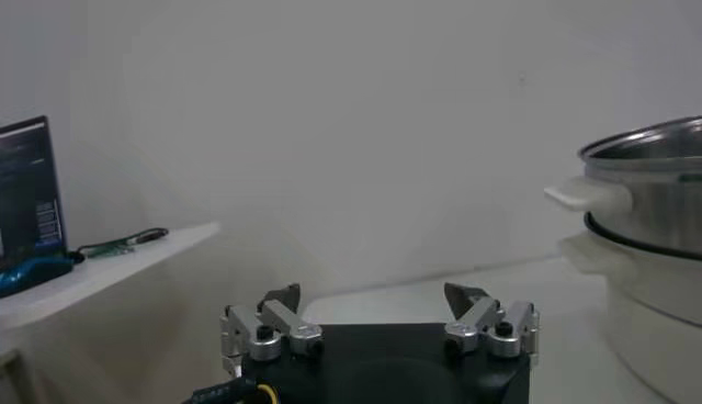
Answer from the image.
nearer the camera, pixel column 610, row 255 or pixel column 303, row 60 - Pixel column 610, row 255
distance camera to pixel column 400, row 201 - 27.0 inches
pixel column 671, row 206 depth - 10.0 inches
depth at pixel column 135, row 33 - 27.9 inches
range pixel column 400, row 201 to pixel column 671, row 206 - 17.7 inches
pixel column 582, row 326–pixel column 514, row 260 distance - 9.4 inches
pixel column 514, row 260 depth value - 26.3 inches
